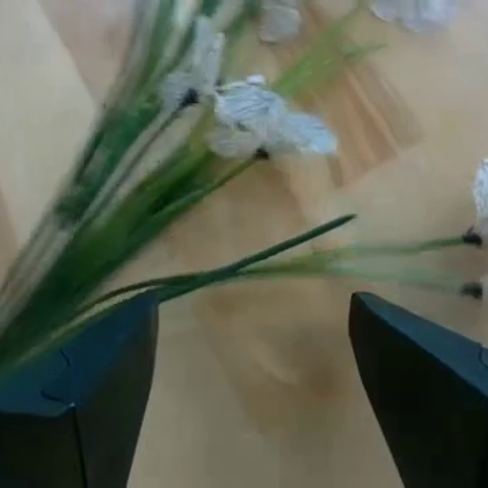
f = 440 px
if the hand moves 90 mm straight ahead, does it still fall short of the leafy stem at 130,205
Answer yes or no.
No
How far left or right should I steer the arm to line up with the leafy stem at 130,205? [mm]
Left by 40 mm
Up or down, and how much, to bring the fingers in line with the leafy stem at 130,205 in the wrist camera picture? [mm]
Up by 16 mm
